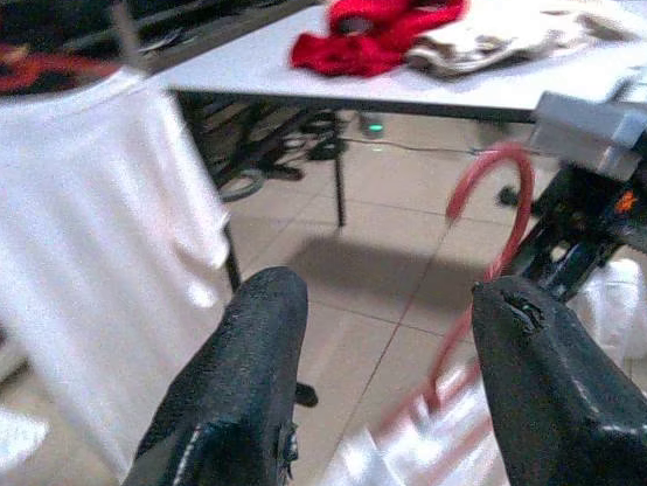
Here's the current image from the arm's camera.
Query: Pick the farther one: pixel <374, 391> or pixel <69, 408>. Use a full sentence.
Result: Of pixel <374, 391> and pixel <69, 408>, the one farther from the camera is pixel <374, 391>.
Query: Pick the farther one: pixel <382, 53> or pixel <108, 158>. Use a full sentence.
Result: Of pixel <382, 53> and pixel <108, 158>, the one farther from the camera is pixel <382, 53>.
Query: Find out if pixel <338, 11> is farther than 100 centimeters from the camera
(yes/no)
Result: no
